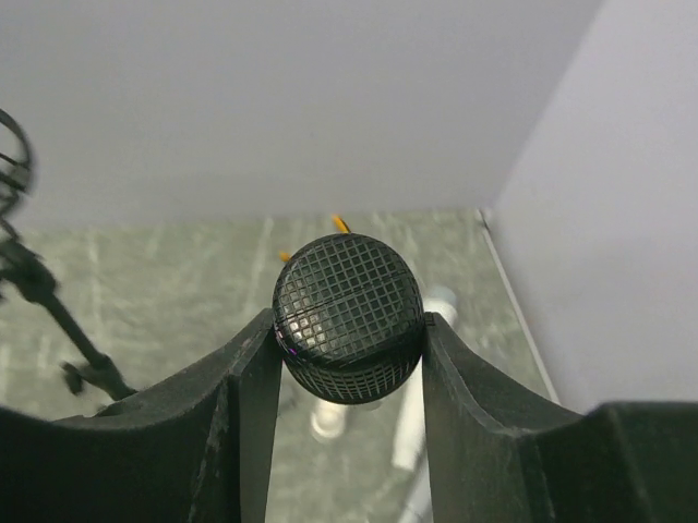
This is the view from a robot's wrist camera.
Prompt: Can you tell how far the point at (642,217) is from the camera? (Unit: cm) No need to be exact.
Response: 47 centimeters.

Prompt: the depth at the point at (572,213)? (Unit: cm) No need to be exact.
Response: 58 centimeters.

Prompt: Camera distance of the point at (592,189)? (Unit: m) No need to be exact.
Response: 0.54 meters.

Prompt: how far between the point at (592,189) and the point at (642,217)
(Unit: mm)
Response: 82 millimeters.

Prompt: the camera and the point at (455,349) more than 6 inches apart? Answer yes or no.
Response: No.

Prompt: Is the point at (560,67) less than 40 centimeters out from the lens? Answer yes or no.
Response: No.

